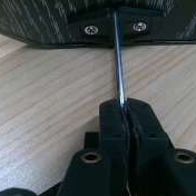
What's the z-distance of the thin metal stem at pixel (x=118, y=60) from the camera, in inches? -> The camera is 4.3 inches from the thin metal stem at pixel (x=118, y=60).
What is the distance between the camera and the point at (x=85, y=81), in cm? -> I'd estimate 13.0 centimetres.
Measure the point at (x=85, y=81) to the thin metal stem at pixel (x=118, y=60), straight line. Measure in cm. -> Looks like 2.8 centimetres.
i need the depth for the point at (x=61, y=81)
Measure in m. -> It's roughly 0.131 metres from the lens.
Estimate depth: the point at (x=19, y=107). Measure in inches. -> Around 4.8 inches.
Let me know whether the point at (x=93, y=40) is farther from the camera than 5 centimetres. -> yes
